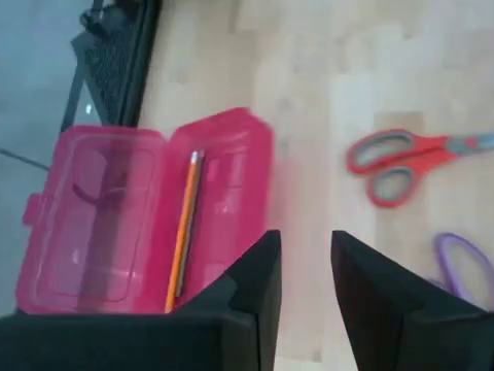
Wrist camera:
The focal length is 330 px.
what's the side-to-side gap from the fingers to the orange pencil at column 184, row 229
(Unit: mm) 112 to the left
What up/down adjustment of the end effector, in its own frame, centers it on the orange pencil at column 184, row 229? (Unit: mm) 110 down
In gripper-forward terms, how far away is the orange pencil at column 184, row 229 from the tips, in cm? 22.9
